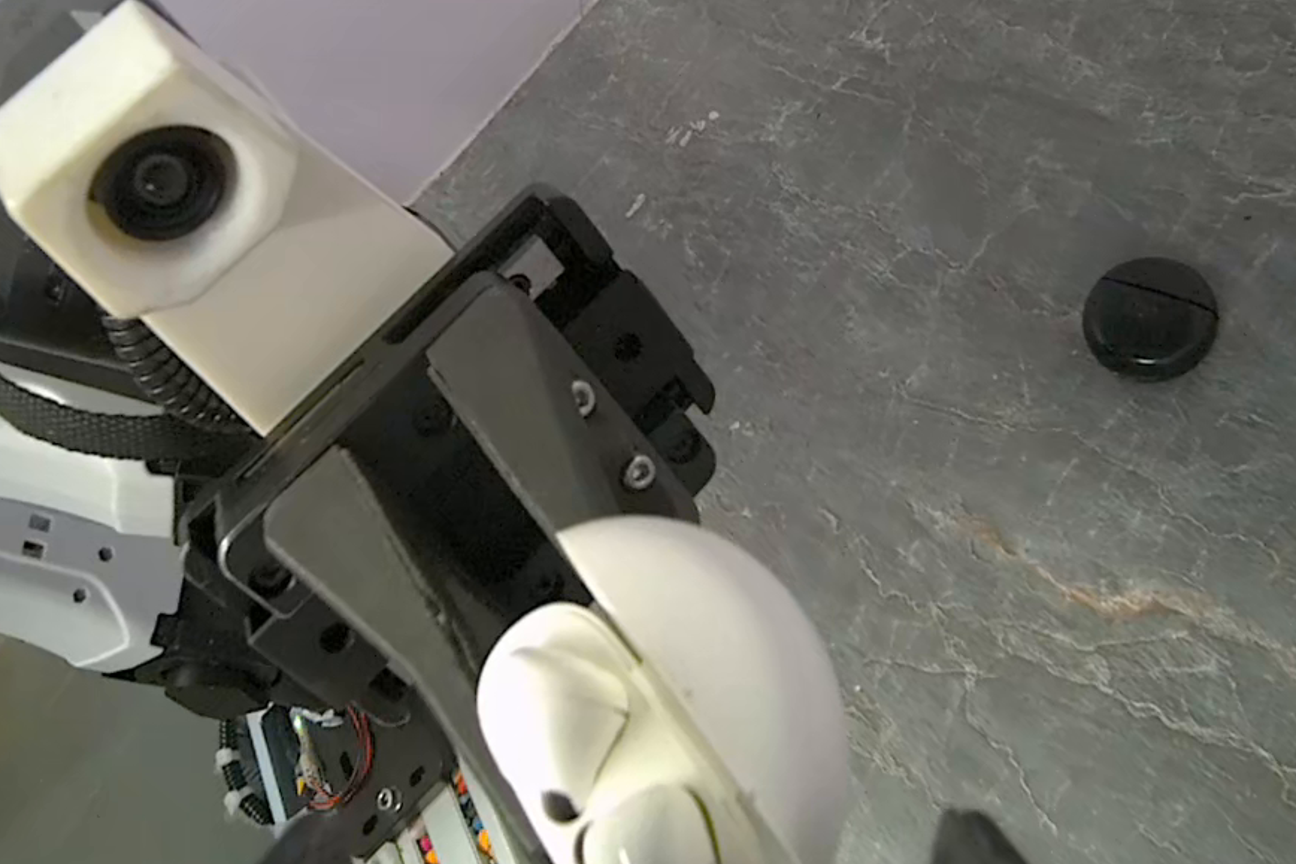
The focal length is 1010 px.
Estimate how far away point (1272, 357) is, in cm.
39.2
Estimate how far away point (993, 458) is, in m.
0.43
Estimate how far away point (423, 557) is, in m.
0.17
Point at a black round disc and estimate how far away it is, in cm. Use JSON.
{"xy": [1151, 303], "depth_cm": 40.4}
